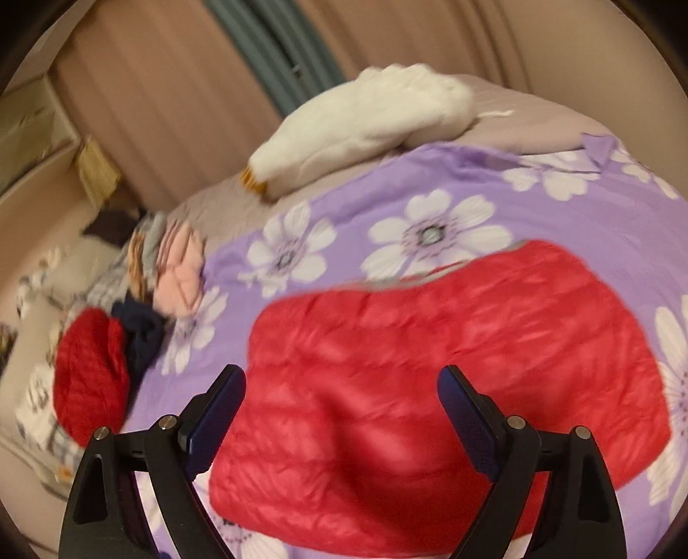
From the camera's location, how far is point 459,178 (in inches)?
16.36

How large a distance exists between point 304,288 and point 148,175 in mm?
1388

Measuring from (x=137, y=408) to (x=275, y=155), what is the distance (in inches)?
26.66

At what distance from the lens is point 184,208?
1.114 meters

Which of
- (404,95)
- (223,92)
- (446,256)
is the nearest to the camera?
(446,256)

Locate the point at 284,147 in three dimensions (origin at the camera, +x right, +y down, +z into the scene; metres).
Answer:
(-0.132, -0.327, 0.515)

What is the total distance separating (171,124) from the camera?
918 millimetres

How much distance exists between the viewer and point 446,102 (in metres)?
0.385

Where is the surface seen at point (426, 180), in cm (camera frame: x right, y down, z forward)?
(15.4, -20.8, 43.7)

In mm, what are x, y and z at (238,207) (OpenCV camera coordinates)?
(-337, -277, 769)

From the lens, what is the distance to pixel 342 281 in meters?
0.402

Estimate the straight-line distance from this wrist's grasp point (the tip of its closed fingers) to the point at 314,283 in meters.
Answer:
0.305

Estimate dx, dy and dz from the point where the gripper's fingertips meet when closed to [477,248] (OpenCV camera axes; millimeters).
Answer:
(180, -97, 189)

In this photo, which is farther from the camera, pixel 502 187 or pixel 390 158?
pixel 390 158

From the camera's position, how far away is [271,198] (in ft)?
2.188

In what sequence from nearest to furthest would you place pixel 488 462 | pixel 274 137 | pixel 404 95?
pixel 488 462
pixel 404 95
pixel 274 137

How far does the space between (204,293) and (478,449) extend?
68.6 cm

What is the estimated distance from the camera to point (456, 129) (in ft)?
1.380

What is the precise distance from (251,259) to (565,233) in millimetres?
595

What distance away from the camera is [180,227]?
0.642 metres

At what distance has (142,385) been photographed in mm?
485

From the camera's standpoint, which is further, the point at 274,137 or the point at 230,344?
the point at 274,137

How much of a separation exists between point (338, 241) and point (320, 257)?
46mm

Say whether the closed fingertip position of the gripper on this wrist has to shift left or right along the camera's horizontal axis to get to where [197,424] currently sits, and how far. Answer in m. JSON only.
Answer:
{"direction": "left", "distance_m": 0.048}

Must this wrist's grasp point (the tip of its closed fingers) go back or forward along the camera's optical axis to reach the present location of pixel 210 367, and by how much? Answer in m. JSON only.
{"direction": "forward", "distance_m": 0.292}

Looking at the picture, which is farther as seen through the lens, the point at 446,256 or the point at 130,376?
the point at 130,376

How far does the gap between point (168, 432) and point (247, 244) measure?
0.564m
